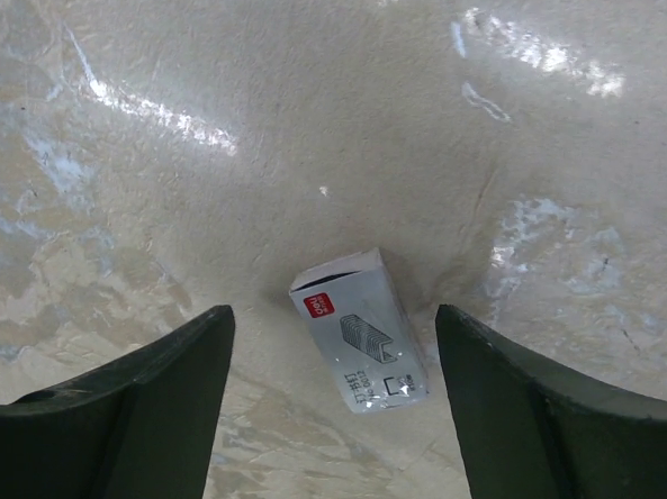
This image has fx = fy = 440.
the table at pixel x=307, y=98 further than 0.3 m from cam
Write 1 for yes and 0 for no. 0
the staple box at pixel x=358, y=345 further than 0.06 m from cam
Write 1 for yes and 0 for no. 1
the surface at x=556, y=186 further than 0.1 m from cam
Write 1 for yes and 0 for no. 1
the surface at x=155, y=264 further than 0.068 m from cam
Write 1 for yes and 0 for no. 1
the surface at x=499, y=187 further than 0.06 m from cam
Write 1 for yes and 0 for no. 1
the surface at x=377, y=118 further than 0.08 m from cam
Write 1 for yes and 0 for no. 1
